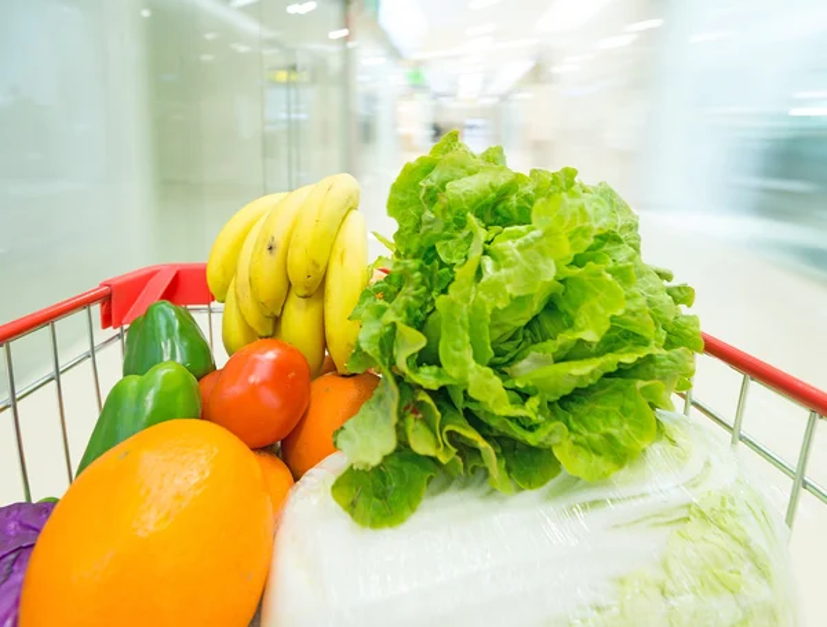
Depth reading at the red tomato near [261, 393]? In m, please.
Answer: 0.535m.
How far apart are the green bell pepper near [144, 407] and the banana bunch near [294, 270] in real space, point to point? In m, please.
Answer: 0.147m.
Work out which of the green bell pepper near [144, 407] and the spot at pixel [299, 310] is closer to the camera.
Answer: The green bell pepper near [144, 407].
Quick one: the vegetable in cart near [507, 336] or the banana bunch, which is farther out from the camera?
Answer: The banana bunch.
